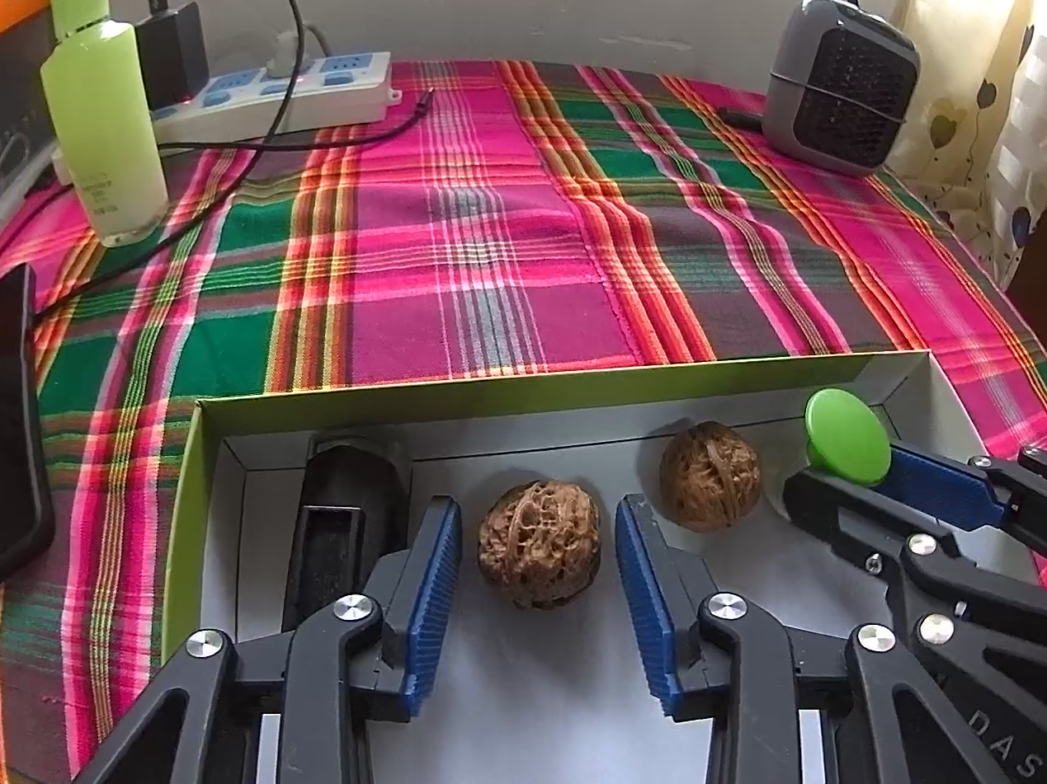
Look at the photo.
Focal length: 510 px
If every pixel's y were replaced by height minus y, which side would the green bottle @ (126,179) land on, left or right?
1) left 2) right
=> 1
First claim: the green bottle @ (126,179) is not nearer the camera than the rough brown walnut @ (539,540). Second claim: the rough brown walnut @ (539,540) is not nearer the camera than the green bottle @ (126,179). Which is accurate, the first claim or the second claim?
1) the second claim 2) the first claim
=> 2
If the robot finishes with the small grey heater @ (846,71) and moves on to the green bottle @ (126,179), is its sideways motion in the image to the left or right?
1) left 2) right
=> 1
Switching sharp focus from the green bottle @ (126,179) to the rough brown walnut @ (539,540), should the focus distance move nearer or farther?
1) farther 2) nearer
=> 2
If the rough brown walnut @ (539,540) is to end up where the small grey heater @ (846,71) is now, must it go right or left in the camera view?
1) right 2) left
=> 1
